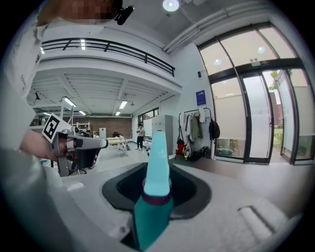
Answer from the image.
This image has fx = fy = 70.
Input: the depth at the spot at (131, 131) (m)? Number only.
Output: 6.070
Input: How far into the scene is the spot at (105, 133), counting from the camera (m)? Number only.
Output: 5.006
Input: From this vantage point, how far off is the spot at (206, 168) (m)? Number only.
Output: 0.419
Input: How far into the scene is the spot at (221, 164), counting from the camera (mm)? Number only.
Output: 430
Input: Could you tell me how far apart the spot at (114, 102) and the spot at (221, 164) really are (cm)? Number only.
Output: 459.9
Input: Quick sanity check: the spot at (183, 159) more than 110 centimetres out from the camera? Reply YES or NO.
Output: YES
